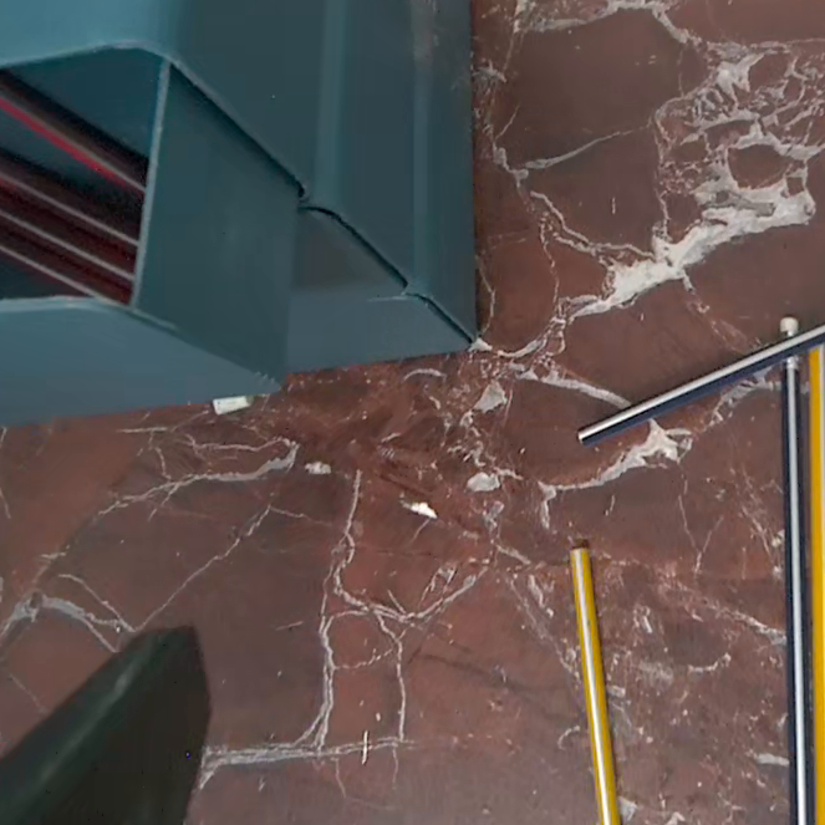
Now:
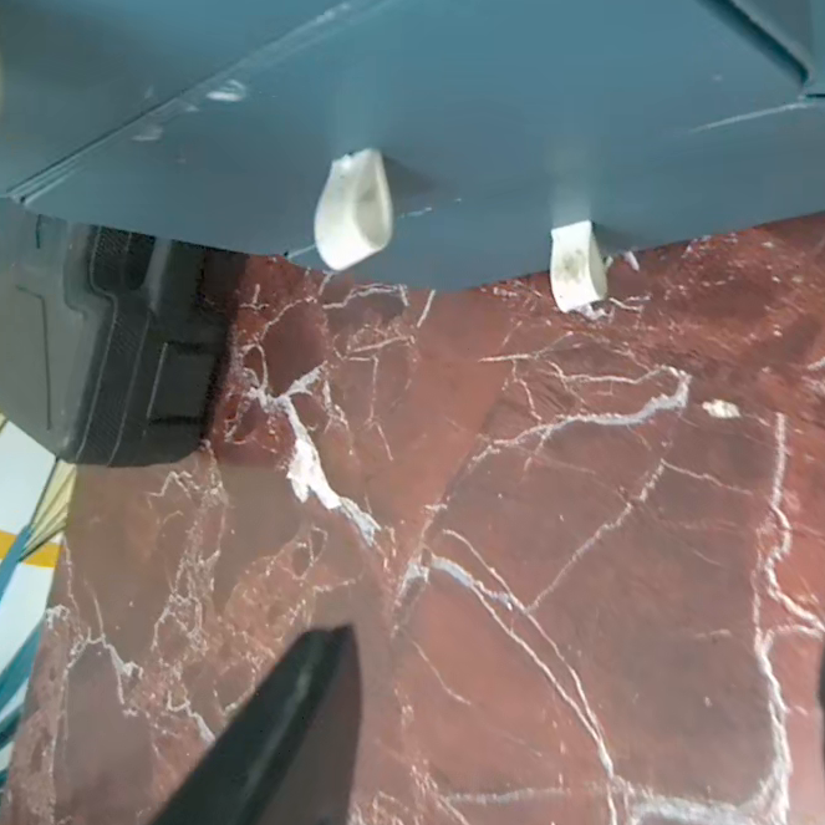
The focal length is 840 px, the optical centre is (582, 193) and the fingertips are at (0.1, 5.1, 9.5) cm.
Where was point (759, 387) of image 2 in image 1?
[347, 453]
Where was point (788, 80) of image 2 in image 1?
[396, 284]
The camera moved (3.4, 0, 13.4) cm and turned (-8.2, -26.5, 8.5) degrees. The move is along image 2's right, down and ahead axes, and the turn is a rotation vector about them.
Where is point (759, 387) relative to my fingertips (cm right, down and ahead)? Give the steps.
Same point in image 1: (347, 453)
Lens distortion: small, but non-square pixels can throw off triangulation
Depth ~ 23.8 cm
Right of the camera ~ 5.0 cm
Down from the camera ~ 5.1 cm
Offset = (right, down, depth) - fingertips = (5.0, 5.1, 23.8) - (0.1, 5.1, 9.5) = (4.9, 0.0, 14.3) cm
Would the fingertips close on that exact spot? no
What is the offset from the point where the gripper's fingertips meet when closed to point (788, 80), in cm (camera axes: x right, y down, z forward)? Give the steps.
Same point in image 1: (396, 284)
Lens distortion: small, but non-square pixels can throw off triangulation
Depth ~ 15.4 cm
Right of the camera ~ 3.8 cm
Down from the camera ~ -1.9 cm
Offset = (right, down, depth) - fingertips = (3.8, -1.9, 15.4) - (0.1, 5.1, 9.5) = (3.7, -7.0, 5.9) cm
Would the fingertips close on that exact spot? no
